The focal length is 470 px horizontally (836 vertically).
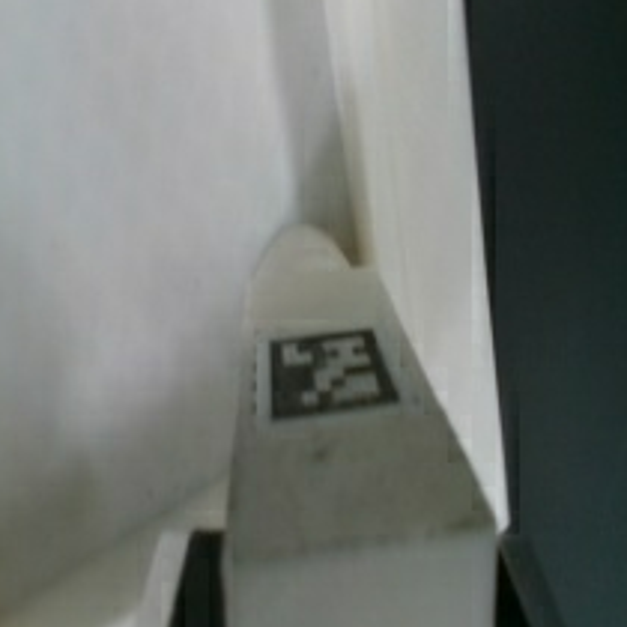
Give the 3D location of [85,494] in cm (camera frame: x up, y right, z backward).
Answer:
(-3.0, -6.8, -14.0)

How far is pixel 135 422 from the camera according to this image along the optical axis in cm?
13.9

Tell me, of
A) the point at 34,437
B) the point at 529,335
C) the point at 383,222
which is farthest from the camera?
the point at 529,335

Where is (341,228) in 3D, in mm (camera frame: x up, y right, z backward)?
(14, 8, -139)

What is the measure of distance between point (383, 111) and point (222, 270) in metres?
0.053

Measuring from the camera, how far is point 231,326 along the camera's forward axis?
0.456 feet

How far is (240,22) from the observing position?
4.98 inches

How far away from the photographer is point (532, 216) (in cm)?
15.1

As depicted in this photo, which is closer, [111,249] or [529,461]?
[111,249]

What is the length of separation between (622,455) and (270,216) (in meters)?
0.137

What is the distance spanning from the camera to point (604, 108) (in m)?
0.149

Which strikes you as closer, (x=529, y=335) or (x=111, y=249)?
(x=111, y=249)

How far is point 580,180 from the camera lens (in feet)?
0.498

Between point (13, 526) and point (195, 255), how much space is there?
7.1cm

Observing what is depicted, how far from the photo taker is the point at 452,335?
0.123 m

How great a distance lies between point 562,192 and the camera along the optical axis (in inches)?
5.96

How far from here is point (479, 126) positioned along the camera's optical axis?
0.472 ft

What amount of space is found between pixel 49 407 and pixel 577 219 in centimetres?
16.5

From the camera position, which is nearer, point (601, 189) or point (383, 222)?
point (383, 222)

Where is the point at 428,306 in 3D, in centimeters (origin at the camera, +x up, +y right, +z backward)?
(0.1, 2.9, -12.1)

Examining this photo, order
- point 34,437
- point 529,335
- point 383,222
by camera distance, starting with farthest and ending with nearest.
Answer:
1. point 529,335
2. point 34,437
3. point 383,222

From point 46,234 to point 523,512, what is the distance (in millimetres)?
161
